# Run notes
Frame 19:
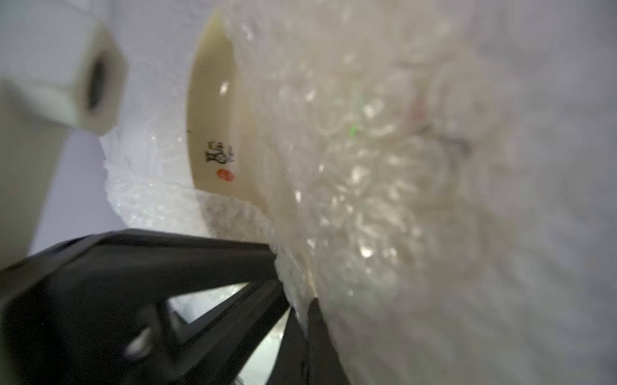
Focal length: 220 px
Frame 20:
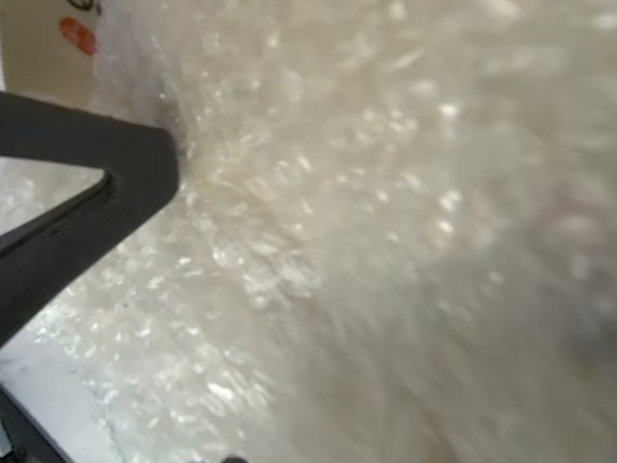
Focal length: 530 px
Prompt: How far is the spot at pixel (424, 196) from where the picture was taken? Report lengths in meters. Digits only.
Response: 0.089

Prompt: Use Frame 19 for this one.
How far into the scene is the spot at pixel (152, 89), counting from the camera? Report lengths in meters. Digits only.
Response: 0.200

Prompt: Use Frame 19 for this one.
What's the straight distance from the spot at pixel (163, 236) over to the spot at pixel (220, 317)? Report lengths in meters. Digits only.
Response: 0.037

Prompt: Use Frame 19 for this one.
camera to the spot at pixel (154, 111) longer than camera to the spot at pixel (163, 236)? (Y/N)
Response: Y

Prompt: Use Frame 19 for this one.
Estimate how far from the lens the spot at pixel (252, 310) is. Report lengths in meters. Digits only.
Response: 0.087

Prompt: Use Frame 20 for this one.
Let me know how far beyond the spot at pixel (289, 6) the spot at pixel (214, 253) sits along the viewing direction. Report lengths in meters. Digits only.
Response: 0.042

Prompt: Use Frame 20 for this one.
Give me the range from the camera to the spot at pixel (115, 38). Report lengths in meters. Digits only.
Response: 0.124

